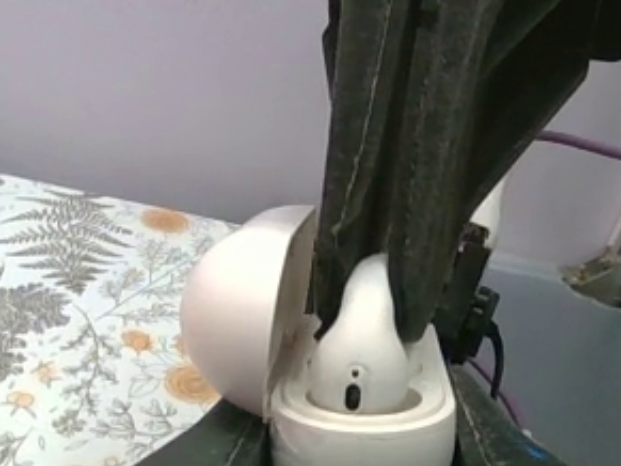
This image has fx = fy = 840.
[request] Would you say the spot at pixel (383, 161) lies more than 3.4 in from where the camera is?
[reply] Yes
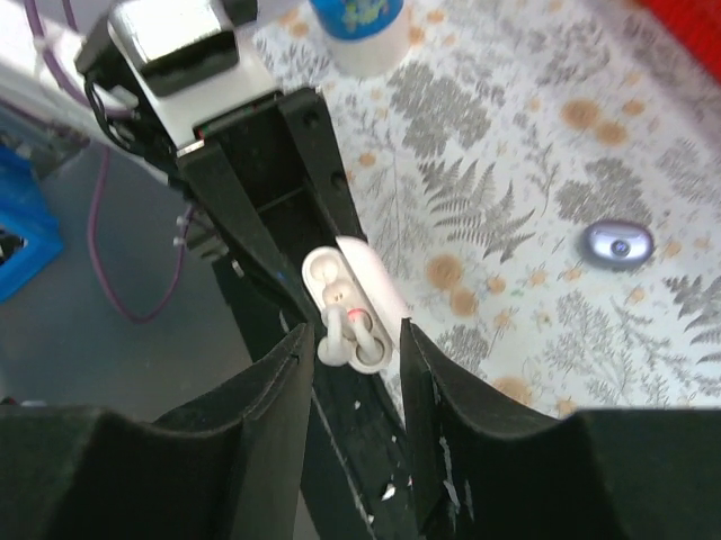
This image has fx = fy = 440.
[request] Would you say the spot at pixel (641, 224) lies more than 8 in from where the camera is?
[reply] Yes
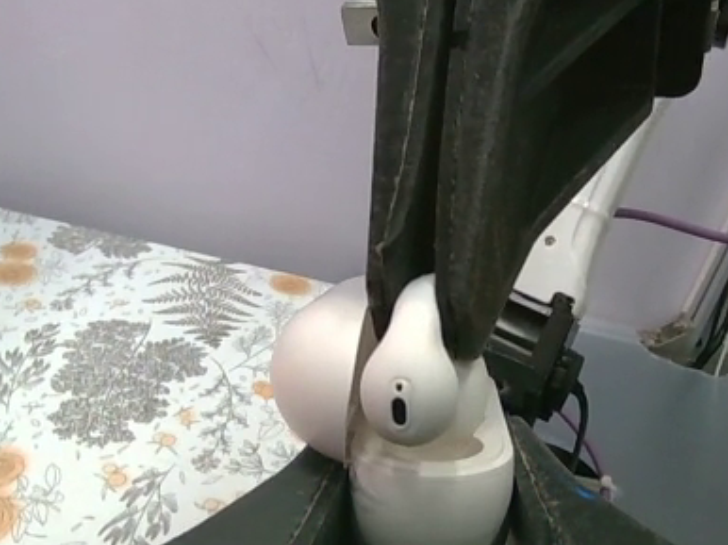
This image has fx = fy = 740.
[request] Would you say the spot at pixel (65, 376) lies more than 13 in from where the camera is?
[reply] Yes
